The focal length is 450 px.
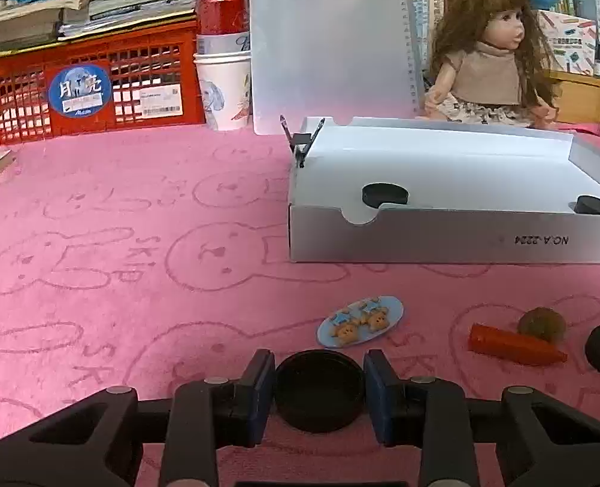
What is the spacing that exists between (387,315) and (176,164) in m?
0.302

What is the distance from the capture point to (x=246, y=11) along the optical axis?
0.497 m

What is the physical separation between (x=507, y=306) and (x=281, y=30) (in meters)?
0.458

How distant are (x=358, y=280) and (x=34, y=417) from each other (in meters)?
0.176

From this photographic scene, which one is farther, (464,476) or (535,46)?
(535,46)

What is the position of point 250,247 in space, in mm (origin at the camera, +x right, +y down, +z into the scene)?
(-31, 2, 274)

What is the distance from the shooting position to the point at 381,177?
0.368 metres

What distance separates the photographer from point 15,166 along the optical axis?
46.6 centimetres

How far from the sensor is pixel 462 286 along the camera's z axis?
0.760 ft

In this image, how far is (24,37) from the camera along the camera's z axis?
525 mm

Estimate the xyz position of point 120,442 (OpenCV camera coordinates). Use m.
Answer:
(-0.035, 0.038, 0.075)

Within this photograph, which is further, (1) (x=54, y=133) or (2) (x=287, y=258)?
(1) (x=54, y=133)

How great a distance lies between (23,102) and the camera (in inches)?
22.67

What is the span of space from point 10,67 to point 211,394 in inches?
27.27

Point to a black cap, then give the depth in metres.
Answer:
(320, 398), 0.155 metres

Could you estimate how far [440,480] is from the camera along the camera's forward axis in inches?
2.39

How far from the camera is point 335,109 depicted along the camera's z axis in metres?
0.544

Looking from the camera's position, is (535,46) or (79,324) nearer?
(79,324)

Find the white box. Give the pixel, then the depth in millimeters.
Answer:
(492, 243), 242 millimeters
